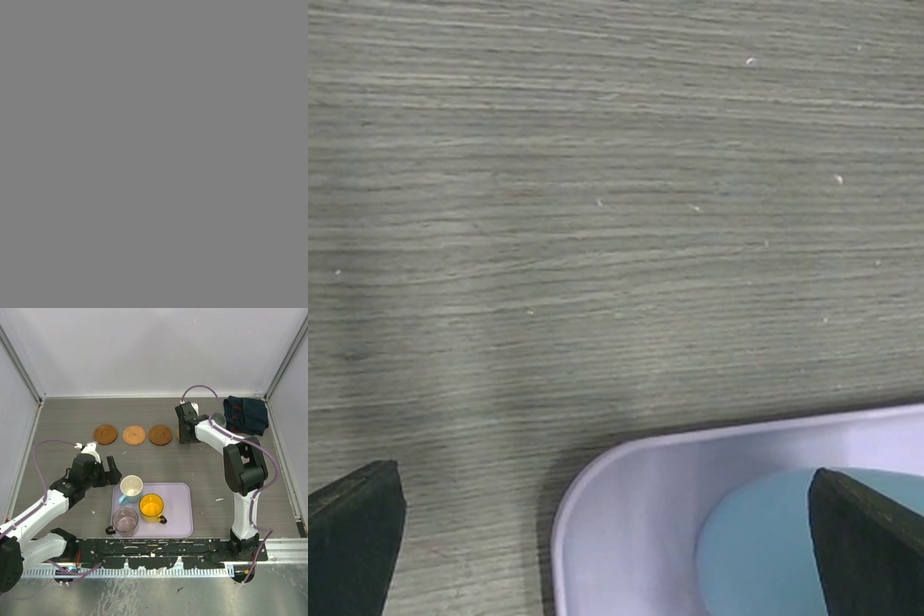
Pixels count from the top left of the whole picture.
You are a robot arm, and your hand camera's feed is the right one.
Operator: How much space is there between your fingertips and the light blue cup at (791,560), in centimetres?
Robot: Roughly 6.8 centimetres.
